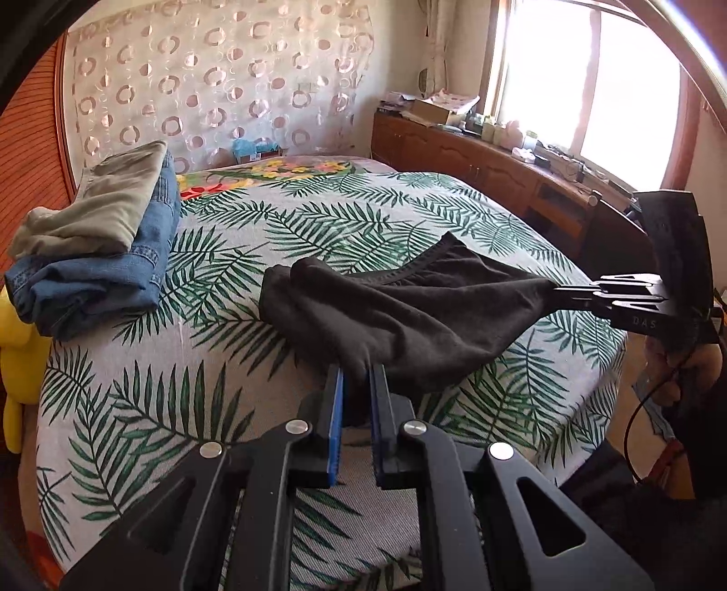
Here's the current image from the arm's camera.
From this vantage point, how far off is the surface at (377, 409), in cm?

Close to 9 centimetres.

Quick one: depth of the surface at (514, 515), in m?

Estimated at 0.04 metres.

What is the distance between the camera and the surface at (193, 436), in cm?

That's 14 centimetres.

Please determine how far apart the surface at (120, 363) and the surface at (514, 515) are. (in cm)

Straight line: 25 centimetres.

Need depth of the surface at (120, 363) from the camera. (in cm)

About 16 centimetres.

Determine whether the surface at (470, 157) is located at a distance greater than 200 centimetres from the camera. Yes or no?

no

